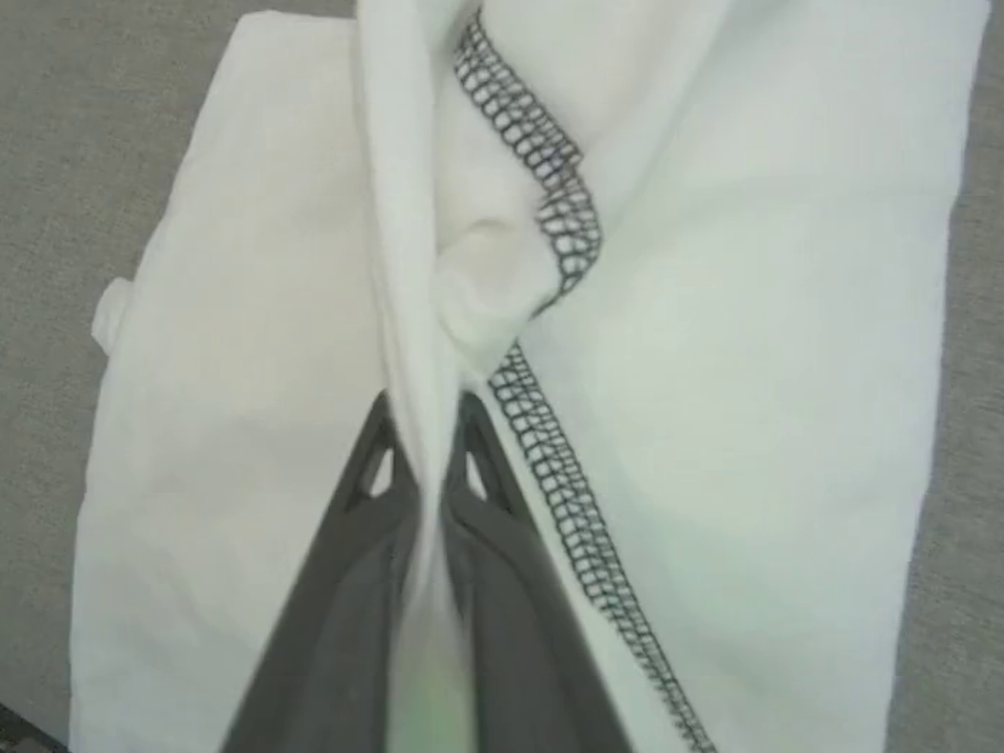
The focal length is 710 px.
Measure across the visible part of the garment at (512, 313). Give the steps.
Real size ≈ 22.2 cm
Edge pixels: (144, 259), (935, 376)
Apparent size = √((935 - 144)² + (376 - 259)²) = 800 px
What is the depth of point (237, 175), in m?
0.23
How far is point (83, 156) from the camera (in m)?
0.26
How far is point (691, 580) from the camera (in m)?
0.16
